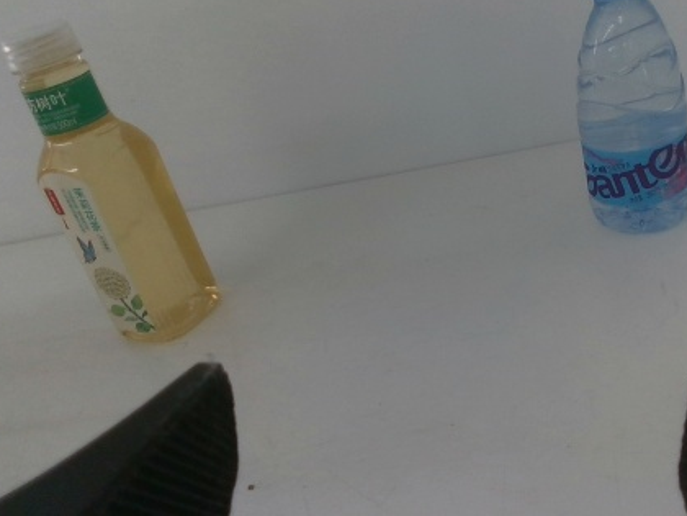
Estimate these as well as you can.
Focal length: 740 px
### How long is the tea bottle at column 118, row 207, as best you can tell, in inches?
7.9 inches.

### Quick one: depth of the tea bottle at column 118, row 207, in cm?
44.5 centimeters.

